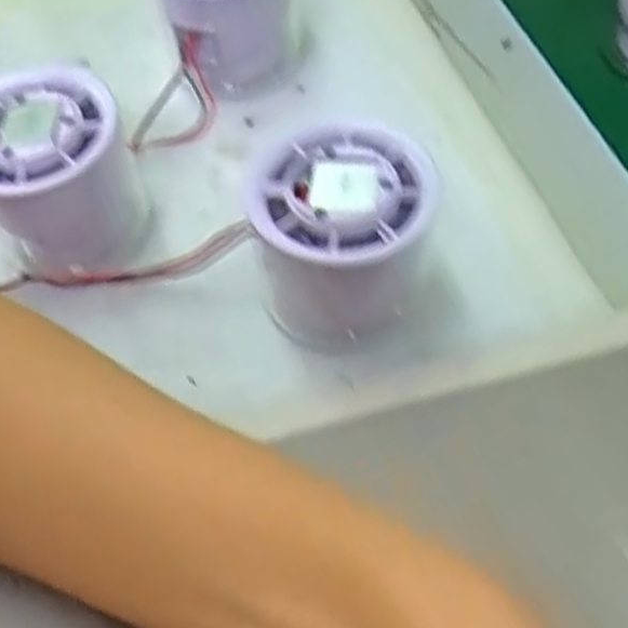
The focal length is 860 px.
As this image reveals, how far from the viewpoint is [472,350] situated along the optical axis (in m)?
0.283

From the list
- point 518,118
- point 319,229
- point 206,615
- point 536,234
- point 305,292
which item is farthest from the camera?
point 518,118

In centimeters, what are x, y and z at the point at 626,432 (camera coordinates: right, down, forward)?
(9.1, 3.5, 26.0)

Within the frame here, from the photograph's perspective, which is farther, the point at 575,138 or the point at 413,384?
the point at 575,138

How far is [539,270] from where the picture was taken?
31.1cm

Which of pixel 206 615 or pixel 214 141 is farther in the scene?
pixel 214 141

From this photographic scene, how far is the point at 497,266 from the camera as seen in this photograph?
1.008ft

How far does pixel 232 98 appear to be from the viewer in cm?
36.4

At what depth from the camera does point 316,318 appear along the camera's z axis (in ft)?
0.964

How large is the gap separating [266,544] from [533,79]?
0.265 meters

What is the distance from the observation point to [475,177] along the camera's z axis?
1.135 feet

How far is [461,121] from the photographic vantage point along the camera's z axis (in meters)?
0.364

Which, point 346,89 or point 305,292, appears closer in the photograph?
point 305,292

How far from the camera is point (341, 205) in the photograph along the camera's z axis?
0.834 feet

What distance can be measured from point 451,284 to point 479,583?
141 mm

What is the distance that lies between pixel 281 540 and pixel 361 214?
0.106 metres

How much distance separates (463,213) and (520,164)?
47mm

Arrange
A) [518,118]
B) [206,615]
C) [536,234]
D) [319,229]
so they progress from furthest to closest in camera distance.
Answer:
[518,118] → [536,234] → [319,229] → [206,615]

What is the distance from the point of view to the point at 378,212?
0.838 ft

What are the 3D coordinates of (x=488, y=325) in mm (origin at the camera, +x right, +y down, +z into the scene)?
(57, 4, 288)

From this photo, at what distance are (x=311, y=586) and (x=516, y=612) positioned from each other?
4.0cm

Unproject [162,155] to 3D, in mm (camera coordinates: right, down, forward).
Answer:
(-60, -63, 340)
